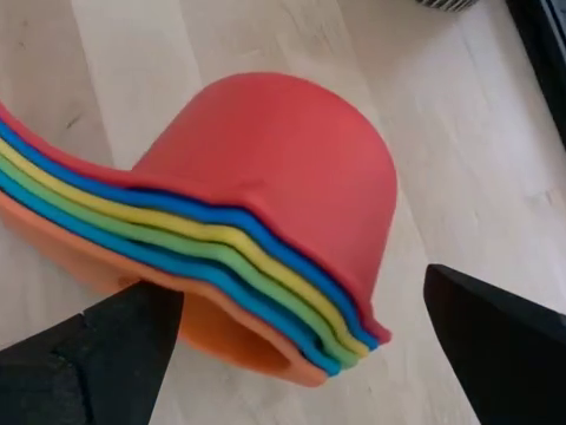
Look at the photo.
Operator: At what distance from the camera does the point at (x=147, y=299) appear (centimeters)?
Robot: roughly 8.1 centimeters
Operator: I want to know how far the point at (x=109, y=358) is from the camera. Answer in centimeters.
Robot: roughly 6.5 centimeters
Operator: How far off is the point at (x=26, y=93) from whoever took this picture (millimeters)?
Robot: roughly 141 millimeters
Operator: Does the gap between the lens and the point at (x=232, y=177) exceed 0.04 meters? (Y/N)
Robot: Y
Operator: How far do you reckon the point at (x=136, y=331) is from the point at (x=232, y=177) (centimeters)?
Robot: roughly 3.8 centimeters
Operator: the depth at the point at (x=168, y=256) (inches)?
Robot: roughly 3.5 inches
